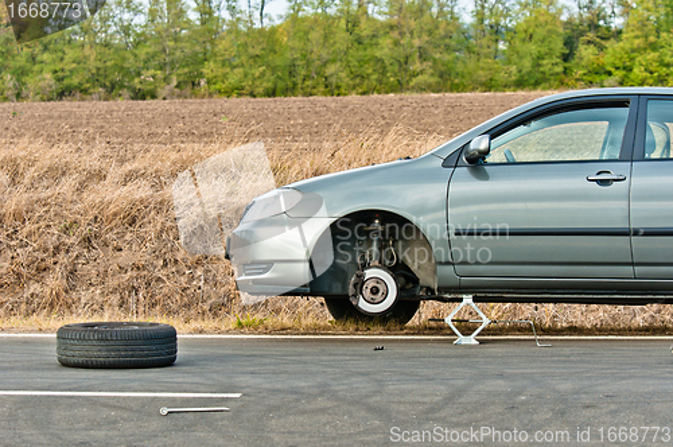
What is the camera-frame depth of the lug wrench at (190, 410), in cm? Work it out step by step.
Edges: (158, 411), (229, 411)
Actual span parallel to the image plane ≈ 34.9 cm
Apparent span = 229 - 158 = 71 px
Focal length ≈ 1470 px
Depth = focal length × actual span / apparent span = 1470 × 34.9 / 71 = 722.6 cm
